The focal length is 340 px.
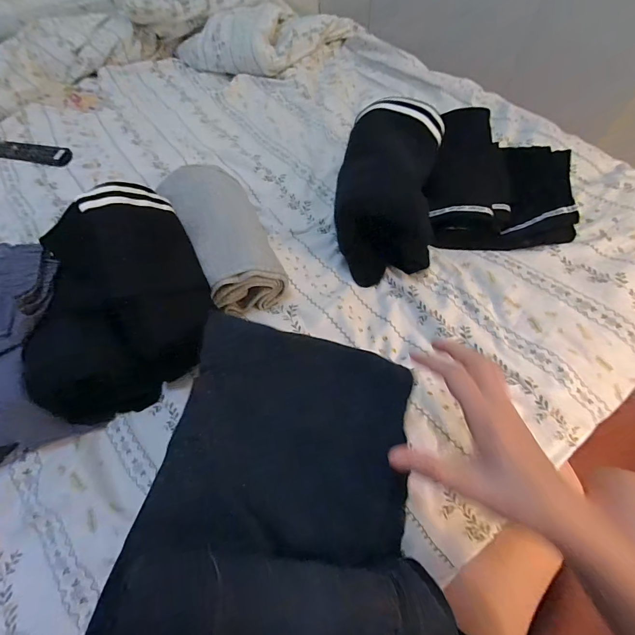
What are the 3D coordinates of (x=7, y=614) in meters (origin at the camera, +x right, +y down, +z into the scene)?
(-0.288, 0.276, 0.317)

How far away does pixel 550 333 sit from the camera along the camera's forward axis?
443mm

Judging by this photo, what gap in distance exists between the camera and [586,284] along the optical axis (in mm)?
476

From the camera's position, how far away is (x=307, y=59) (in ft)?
2.733

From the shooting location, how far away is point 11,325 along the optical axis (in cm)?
37.2

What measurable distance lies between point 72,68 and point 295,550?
3.802 ft

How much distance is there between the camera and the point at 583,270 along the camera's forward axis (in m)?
0.492

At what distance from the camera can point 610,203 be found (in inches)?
21.45

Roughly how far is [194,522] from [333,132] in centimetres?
69.4

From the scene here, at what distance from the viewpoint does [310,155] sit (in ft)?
2.280

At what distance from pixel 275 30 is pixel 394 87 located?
323mm

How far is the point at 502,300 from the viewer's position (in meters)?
0.476

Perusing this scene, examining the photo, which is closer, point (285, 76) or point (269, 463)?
point (269, 463)

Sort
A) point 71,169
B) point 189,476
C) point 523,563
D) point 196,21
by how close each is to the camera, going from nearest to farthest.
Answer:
point 189,476 < point 523,563 < point 71,169 < point 196,21

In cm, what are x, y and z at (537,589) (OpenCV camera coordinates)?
(23.6, 29.2, 36.5)

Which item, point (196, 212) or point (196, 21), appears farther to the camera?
point (196, 21)

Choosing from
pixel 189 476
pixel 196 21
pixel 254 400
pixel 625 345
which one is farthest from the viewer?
pixel 196 21

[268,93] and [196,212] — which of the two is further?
[268,93]

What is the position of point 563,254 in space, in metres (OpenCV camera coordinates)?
(0.369, -0.095, 0.510)

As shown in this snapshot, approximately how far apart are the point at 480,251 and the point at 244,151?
1.617ft

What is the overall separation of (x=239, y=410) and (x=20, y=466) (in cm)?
27.6

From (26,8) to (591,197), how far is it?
158.1cm

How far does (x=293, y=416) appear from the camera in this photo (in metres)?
0.331
